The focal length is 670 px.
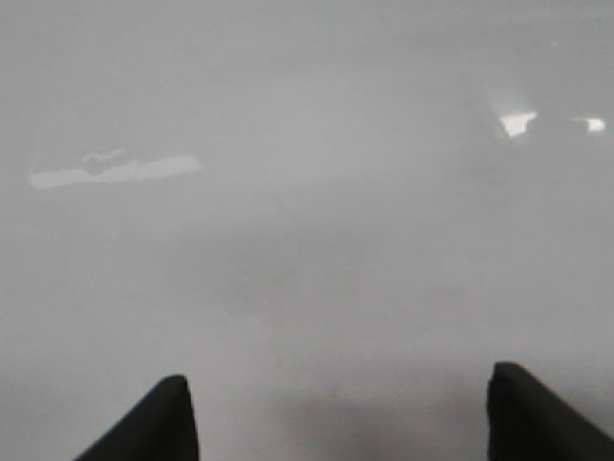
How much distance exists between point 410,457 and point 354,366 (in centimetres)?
3.2

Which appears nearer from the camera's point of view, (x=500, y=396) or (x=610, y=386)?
(x=500, y=396)

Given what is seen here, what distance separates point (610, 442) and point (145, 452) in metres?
0.06

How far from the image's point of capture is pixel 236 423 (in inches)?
8.59

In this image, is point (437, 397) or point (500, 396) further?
point (437, 397)

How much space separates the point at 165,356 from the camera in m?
0.22

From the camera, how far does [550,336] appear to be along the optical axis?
18.0 centimetres

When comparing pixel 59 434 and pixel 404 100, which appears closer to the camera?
pixel 404 100

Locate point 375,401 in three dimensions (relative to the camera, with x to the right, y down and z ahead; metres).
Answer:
(0.021, 0.052, 0.201)

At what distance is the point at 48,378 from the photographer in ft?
0.78

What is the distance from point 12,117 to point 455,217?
5.99 inches

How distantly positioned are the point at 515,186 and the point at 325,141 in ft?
0.18

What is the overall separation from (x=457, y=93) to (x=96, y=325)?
14.0 cm

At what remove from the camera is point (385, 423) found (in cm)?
20.1

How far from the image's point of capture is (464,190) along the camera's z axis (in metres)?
0.19

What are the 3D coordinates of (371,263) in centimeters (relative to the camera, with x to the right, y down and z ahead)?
(1.9, 1.0, 19.6)

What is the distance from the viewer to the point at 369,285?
0.644 ft

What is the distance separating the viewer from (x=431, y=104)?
184 mm

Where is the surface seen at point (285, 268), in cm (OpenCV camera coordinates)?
(-0.6, 1.1, 20.4)

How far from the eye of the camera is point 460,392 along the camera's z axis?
19.1 centimetres

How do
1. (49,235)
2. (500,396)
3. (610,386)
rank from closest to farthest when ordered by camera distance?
(500,396) < (610,386) < (49,235)

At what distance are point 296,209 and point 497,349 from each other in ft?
0.23

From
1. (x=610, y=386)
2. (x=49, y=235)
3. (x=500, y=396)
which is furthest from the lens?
(x=49, y=235)
